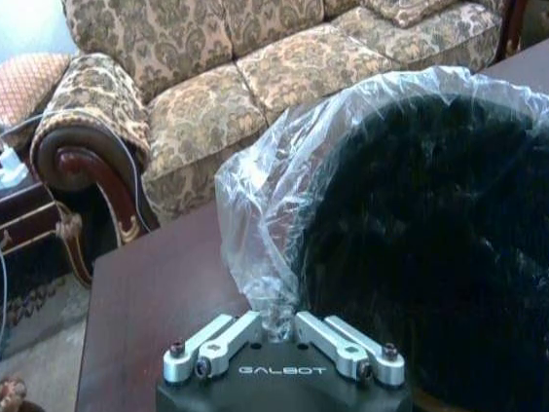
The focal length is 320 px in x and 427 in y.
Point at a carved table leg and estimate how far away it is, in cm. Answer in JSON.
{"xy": [69, 227], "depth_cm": 128.4}
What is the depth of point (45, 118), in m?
1.162
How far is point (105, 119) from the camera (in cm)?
119.0
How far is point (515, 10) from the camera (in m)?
1.391
